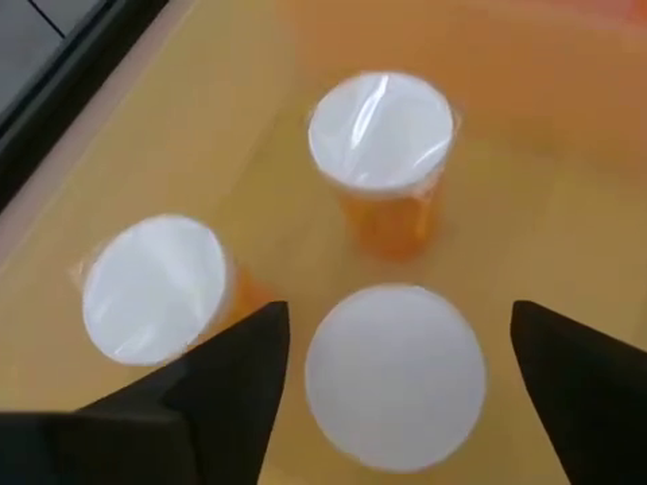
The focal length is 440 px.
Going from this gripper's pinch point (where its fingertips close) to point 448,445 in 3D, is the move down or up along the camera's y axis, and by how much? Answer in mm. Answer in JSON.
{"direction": "down", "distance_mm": 25}

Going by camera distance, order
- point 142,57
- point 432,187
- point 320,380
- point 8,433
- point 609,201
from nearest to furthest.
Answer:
1. point 8,433
2. point 320,380
3. point 432,187
4. point 609,201
5. point 142,57

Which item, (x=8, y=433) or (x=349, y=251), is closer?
(x=8, y=433)

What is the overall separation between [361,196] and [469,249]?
2.82 inches

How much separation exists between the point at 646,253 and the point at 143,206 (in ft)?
0.67

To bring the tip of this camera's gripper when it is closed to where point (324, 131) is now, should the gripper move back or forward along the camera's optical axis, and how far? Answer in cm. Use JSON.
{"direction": "forward", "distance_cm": 2.6}

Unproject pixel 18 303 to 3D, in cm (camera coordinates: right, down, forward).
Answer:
(-10.1, 2.1, 15.4)

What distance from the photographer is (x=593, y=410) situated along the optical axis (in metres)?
0.07

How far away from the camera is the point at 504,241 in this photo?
6.92 inches

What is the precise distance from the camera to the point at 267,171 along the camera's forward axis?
0.21m

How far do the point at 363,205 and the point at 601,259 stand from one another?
104 mm

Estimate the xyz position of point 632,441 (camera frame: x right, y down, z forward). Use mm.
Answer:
(47, 30, 61)

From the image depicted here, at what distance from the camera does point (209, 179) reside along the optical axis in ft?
0.71

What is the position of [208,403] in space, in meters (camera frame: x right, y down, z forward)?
(-0.017, 0.024, 0.066)

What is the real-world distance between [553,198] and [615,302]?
49 mm

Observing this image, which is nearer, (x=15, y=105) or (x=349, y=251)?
(x=349, y=251)

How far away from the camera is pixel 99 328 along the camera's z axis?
125 mm

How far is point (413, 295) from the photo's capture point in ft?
0.36

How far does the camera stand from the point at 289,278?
191 mm

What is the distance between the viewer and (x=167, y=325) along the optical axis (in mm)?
122

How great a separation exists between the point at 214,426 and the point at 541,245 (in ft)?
0.50

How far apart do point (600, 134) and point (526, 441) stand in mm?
122

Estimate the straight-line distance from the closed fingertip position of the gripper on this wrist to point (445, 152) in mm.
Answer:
52

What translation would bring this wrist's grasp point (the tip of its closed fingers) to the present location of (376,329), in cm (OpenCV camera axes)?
(-0.7, 0.1, -0.1)

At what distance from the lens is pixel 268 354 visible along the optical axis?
0.297 ft

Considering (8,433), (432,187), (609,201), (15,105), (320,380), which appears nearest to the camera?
(8,433)

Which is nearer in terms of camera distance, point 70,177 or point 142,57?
point 70,177
